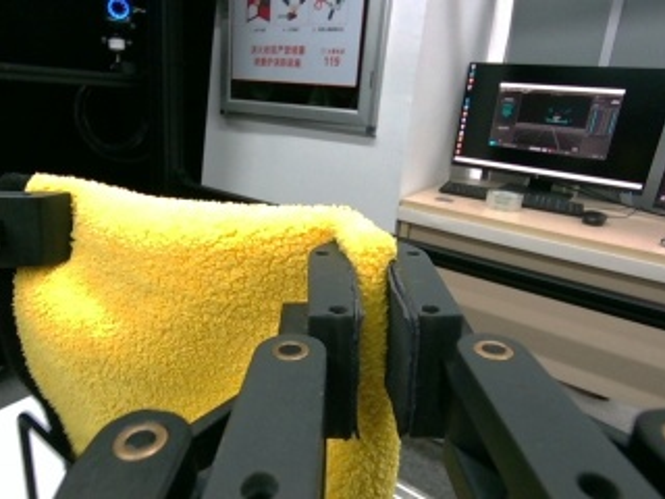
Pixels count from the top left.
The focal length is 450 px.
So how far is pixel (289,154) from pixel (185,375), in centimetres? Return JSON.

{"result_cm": 146}

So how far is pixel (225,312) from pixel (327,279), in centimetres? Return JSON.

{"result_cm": 5}

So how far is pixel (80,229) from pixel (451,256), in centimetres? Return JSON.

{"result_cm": 91}

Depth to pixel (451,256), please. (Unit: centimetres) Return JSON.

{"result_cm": 99}

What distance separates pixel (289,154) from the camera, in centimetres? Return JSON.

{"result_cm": 154}

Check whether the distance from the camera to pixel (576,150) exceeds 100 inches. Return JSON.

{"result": false}

